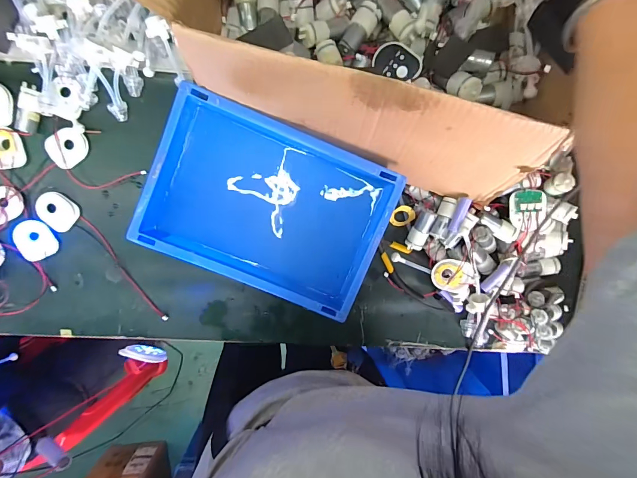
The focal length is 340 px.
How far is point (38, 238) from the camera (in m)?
0.51
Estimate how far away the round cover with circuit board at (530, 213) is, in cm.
49.2
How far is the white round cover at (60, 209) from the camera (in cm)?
51.2
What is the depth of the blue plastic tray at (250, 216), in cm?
49.0
